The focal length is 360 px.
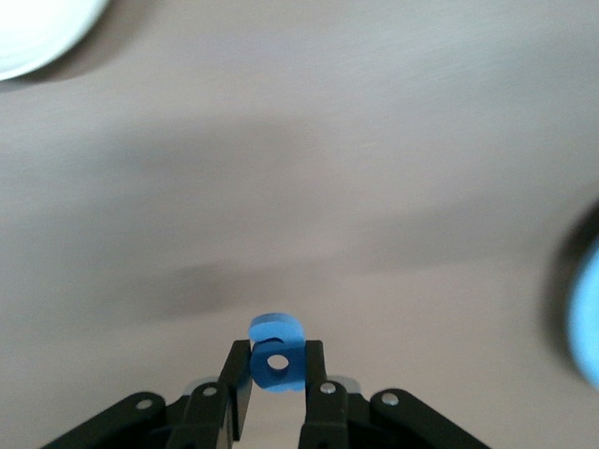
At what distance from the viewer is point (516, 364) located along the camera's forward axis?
0.293 m

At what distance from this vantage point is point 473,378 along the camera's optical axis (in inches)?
11.65

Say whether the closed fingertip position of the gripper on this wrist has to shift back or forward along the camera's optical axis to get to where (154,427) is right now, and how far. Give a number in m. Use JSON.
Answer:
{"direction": "back", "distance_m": 0.059}

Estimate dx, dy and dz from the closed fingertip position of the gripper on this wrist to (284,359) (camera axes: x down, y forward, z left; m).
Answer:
(0.001, 0.001, -0.003)

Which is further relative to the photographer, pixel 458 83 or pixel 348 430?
pixel 458 83

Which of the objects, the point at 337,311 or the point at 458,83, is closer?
the point at 458,83

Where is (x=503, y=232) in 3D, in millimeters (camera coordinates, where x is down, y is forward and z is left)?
(5, 257, -144)

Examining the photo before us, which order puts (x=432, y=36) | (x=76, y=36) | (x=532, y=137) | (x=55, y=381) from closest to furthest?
(x=76, y=36) < (x=432, y=36) < (x=532, y=137) < (x=55, y=381)

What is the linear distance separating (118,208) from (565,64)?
0.989 feet

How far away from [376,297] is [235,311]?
106 mm

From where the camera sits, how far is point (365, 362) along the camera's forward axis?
0.287 metres

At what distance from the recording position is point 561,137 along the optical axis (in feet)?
0.779

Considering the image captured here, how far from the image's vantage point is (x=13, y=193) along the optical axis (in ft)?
0.776

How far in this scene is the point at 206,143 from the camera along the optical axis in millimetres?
231

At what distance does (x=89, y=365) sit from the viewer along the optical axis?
27.9cm

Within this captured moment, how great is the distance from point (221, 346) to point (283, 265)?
0.274 feet

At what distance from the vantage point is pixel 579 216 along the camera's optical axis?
255 mm

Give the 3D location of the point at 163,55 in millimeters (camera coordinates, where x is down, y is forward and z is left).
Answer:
(-102, 214, 83)

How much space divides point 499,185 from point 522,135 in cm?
3.5

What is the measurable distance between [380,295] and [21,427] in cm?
31.0

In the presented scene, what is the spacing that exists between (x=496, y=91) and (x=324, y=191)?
12.6cm

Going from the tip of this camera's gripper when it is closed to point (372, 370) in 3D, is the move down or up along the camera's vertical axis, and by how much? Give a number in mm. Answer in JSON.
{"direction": "down", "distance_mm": 57}

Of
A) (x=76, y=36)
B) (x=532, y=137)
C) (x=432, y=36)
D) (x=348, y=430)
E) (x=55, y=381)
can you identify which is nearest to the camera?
(x=348, y=430)

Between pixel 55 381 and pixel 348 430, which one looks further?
pixel 55 381

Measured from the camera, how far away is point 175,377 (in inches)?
11.25

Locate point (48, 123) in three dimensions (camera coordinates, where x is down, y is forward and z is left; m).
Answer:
(-0.064, 0.224, 0.158)

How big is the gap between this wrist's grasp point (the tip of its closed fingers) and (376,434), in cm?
6.8
